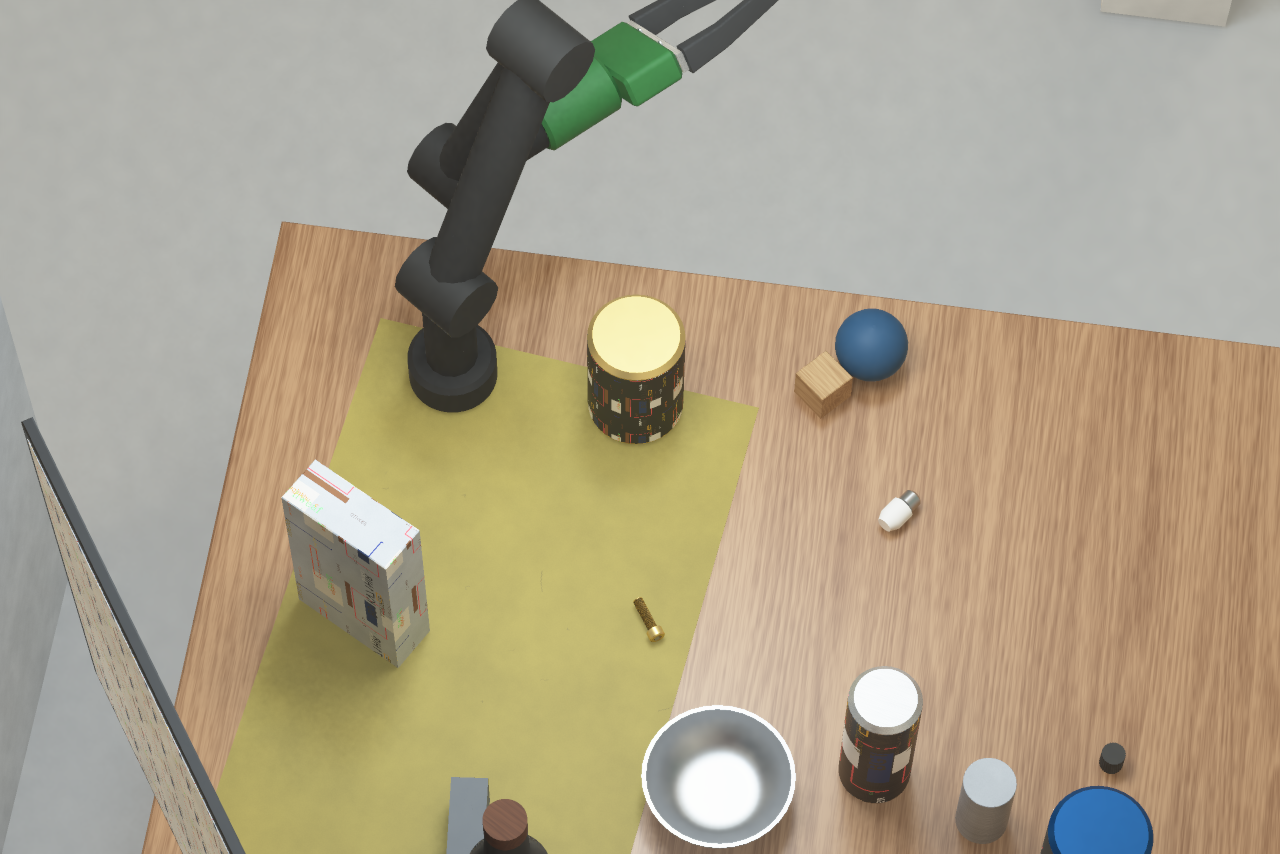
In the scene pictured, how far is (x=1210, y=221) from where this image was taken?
376.2 cm

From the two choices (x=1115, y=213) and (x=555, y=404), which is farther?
(x=1115, y=213)

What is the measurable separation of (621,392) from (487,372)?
12.3cm

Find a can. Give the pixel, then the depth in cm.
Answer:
(880, 734), 259.5 cm

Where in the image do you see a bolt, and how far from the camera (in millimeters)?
(648, 621), 2767 millimeters

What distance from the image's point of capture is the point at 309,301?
2909 mm

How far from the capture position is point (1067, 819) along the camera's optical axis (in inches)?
101.84

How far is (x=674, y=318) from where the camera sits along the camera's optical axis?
277.6 cm

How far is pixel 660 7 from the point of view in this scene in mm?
2857

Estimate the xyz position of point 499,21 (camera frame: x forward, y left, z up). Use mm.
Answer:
(2599, 99, 285)

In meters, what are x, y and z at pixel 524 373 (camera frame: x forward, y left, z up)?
(2.878, 0.090, 0.042)

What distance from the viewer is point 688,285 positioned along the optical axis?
2918mm

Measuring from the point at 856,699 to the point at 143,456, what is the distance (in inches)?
47.94

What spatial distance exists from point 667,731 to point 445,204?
1.413 ft

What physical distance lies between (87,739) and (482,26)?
887mm

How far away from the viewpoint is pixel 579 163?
3.790 meters

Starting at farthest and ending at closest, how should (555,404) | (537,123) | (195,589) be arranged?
(195,589) → (555,404) → (537,123)

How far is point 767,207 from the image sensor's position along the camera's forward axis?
3.766 meters

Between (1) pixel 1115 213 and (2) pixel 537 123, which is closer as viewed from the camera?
(2) pixel 537 123
